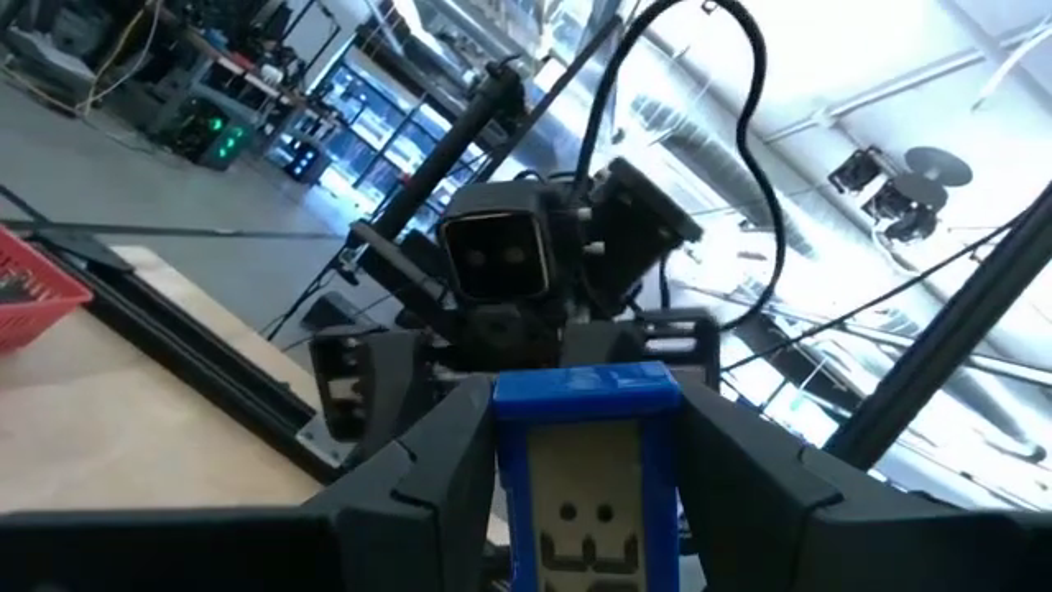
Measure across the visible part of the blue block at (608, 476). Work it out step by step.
Real span: about 3.1 cm
Endpoints: (502, 476), (673, 476)
Apparent span = 673 - 502 = 171 px
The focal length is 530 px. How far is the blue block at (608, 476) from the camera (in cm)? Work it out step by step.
Distance from the camera = focal length * real span / apparent span = 530 * 3.1 / 171 = 9.6 cm
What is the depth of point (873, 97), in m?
2.95
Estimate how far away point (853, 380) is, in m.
4.35
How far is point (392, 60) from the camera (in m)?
4.79
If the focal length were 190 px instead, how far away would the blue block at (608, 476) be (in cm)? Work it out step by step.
Distance from the camera = focal length * real span / apparent span = 190 * 3.1 / 171 = 3.4 cm
